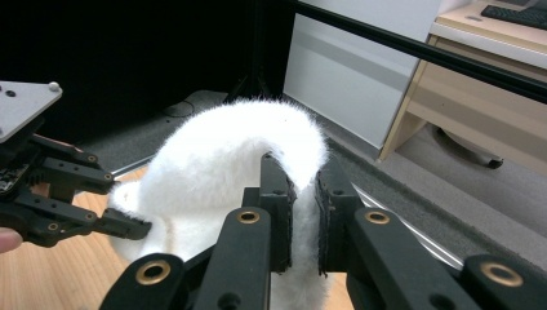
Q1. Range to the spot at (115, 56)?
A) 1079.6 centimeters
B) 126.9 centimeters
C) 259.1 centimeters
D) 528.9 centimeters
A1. B

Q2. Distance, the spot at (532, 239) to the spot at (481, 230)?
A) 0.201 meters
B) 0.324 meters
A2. A

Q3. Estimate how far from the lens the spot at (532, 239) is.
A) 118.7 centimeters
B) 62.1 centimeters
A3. A

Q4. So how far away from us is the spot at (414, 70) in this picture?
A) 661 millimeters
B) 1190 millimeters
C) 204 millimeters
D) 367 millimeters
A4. B

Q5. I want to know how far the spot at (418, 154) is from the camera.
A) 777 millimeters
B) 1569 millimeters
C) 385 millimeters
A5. B

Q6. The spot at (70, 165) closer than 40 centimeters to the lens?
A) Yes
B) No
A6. A

